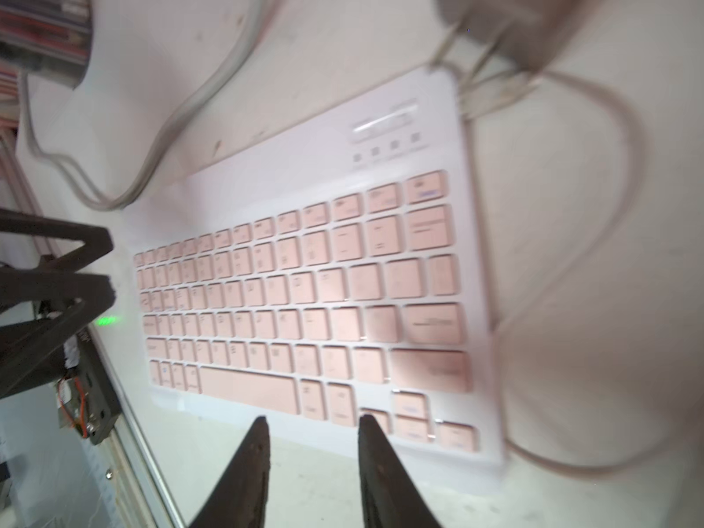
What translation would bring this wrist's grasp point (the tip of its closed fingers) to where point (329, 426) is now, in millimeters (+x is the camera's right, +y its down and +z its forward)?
(-1, 28, 58)

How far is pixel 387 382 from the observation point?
0.135 metres

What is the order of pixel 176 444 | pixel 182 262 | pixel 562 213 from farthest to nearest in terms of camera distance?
pixel 176 444, pixel 182 262, pixel 562 213

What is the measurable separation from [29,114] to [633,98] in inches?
21.10

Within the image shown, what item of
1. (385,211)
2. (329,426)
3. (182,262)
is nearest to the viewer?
(385,211)

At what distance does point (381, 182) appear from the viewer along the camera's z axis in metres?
0.128

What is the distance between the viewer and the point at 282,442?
169 millimetres

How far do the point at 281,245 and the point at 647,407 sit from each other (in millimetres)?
145

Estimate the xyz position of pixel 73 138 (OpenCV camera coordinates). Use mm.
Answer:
(-278, -117, 262)

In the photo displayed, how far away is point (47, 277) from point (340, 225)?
0.138 metres

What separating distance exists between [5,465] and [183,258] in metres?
0.743

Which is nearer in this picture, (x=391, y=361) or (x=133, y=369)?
(x=391, y=361)

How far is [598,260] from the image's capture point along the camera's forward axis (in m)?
0.102

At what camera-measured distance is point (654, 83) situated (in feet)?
0.307

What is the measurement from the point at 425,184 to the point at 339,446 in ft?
0.409

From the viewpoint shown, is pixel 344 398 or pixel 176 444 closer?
pixel 344 398

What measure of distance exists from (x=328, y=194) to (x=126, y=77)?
0.681ft

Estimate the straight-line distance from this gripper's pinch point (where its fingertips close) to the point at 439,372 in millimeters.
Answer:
56

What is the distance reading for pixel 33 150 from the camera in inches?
12.14

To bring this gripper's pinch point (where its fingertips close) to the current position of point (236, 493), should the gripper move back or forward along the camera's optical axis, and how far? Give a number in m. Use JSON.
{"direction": "back", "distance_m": 0.033}

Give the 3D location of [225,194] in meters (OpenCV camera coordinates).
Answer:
(-0.077, -0.039, 0.170)

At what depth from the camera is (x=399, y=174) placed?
0.125 meters

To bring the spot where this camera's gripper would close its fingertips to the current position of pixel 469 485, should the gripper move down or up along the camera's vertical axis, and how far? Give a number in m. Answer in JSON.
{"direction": "down", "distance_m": 0.033}

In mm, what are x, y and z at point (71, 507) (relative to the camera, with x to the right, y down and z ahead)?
(-373, 302, 349)

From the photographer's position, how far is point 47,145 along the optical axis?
0.962 feet

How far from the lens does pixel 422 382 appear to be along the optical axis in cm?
12.9

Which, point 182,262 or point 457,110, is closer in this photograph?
point 457,110
